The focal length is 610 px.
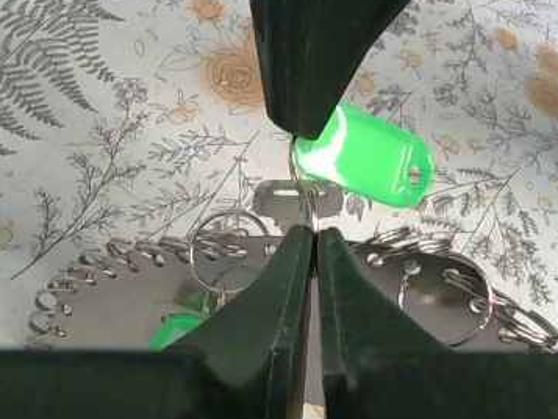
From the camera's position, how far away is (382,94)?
36.6cm

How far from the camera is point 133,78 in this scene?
0.322 m

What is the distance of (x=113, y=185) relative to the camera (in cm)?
28.8

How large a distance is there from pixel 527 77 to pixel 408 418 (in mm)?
429

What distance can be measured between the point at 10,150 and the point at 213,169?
0.092 metres

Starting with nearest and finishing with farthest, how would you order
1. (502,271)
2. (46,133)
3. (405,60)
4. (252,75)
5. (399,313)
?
(399,313)
(46,133)
(502,271)
(252,75)
(405,60)

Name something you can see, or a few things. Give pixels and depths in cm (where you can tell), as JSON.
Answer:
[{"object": "green key", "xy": [363, 163], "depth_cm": 16.3}, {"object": "table", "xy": [13, 93], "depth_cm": 29.9}, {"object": "keyring", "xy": [441, 288]}]

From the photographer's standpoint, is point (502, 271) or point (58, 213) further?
point (502, 271)

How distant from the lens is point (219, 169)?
30.8 centimetres

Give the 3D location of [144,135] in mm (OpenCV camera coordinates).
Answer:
(-66, -37, 306)

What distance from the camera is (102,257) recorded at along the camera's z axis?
10.56 inches

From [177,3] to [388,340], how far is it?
31.8 cm

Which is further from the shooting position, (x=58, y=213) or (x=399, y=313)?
(x=58, y=213)

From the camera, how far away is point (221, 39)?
353 mm

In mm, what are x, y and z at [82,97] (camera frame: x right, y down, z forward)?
(-98, -56, 308)

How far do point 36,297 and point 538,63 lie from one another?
363mm

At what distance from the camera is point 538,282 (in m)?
0.324

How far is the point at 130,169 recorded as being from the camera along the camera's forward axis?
0.967ft
